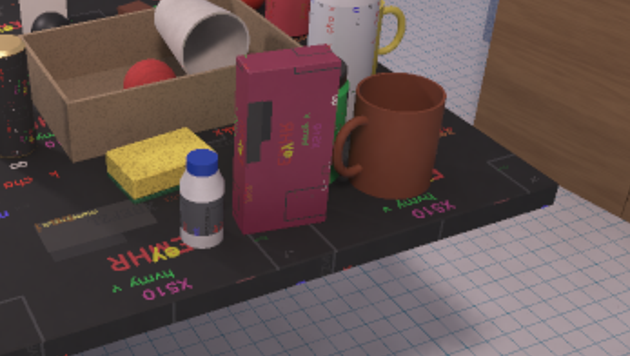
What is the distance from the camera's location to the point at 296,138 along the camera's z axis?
2.811 ft

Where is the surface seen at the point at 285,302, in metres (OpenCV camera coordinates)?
(-0.057, 0.240, 1.747)

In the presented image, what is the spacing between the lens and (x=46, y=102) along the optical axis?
1.03 metres

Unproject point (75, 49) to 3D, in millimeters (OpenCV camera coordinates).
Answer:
(-307, -167, 1133)

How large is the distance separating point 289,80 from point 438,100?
0.686 ft

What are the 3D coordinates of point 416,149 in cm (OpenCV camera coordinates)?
(9.8, -2.8, 94.1)

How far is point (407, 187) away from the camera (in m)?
0.96

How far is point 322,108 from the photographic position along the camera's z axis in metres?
0.85

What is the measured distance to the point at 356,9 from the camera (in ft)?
3.31

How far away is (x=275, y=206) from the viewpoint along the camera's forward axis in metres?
0.89

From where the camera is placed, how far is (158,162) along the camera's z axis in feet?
3.08

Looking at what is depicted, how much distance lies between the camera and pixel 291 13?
1261mm

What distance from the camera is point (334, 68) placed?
83.0 centimetres
